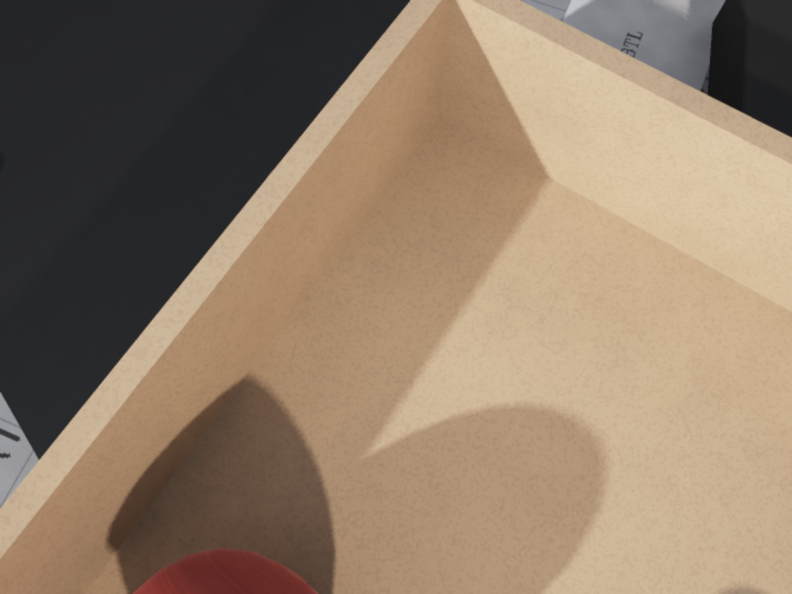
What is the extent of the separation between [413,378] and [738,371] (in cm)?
11.9

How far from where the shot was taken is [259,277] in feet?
0.727

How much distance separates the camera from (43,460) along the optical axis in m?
0.182

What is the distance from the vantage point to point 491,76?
0.256 m

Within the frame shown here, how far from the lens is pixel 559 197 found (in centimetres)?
28.5

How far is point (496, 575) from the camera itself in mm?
239

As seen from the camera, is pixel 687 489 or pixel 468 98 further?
pixel 468 98

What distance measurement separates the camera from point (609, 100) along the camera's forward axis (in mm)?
230

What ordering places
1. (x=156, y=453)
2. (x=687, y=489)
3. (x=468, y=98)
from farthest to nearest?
(x=468, y=98), (x=687, y=489), (x=156, y=453)

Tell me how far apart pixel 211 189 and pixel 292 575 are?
0.158m

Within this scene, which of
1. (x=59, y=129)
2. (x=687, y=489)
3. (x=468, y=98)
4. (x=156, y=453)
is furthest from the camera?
(x=59, y=129)

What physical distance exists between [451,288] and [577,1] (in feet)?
0.497

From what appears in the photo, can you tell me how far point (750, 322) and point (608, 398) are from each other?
63 mm

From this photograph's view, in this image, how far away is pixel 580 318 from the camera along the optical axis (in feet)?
0.880

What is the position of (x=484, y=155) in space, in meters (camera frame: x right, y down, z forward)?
(0.036, -0.058, 0.292)

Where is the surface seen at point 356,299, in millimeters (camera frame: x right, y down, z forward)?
(-15, 1, 272)

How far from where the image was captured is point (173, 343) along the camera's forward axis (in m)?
0.193

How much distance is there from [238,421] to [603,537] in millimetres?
133

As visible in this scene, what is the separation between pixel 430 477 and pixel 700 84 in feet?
0.666

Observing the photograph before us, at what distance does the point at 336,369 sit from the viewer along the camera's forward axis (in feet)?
0.862

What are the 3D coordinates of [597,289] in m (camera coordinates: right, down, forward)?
(0.077, -0.003, 0.272)

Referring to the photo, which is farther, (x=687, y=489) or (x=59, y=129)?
(x=59, y=129)
